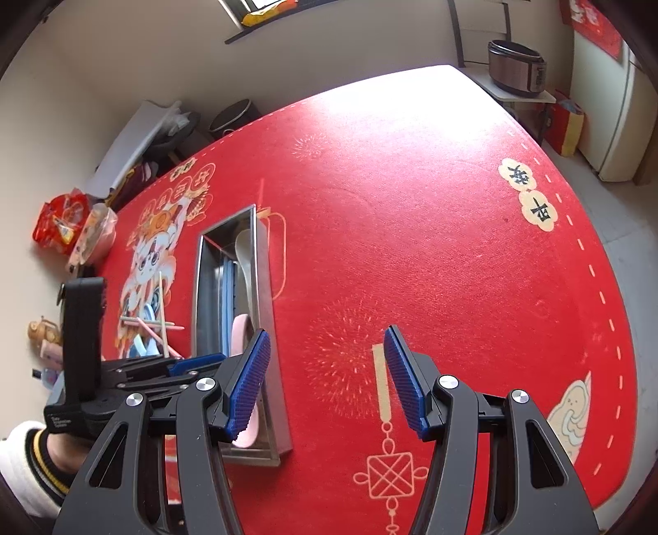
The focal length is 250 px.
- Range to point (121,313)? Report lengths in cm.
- 40.9 centimeters
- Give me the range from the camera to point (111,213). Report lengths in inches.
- 21.7 inches
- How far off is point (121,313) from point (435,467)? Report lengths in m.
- 0.586 meters
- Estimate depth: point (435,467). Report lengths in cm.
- 4.6 centimeters
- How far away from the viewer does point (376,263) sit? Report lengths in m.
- 0.255 meters
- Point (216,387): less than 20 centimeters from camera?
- yes
